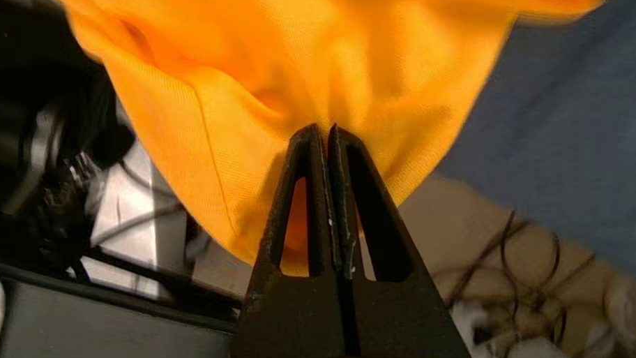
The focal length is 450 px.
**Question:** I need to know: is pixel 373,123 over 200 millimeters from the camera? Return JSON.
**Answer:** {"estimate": false}

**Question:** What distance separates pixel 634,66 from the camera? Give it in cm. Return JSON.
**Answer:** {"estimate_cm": 15.1}

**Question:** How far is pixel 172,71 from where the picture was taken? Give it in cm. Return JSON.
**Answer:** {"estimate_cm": 11.8}

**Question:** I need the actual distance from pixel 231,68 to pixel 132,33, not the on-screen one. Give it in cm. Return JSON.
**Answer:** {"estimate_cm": 2.9}

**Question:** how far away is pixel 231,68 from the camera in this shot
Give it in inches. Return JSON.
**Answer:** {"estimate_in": 4.7}

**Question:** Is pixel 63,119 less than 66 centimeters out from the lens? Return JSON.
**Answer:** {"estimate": true}

